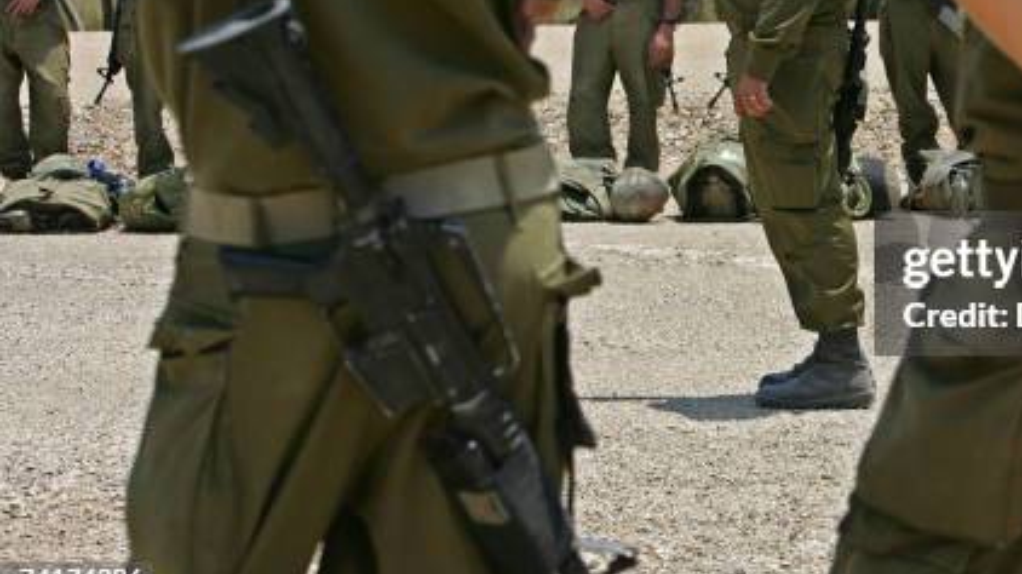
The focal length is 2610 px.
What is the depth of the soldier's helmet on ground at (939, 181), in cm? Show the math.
Edge pixels: (910, 190), (979, 189)
Real size ≈ 31.4 cm
Apparent size = √((979 − 910)² + (190 − 189)²) = 69 px
Depth = focal length × real size / apparent size = 2610 × 31.4 / 69 = 1187.7 cm
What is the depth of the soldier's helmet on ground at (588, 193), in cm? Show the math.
Edge pixels: (588, 158), (588, 221)
Real size ≈ 29.8 cm
Apparent size = 221 − 158 = 63 px
Depth = focal length × real size / apparent size = 2610 × 29.8 / 63 = 1234.6 cm
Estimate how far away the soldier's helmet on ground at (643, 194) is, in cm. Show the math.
Edge pixels: (608, 194), (670, 194)
Real size ≈ 28.9 cm
Apparent size = 670 − 608 = 62 px
Depth = focal length × real size / apparent size = 2610 × 28.9 / 62 = 1216.6 cm
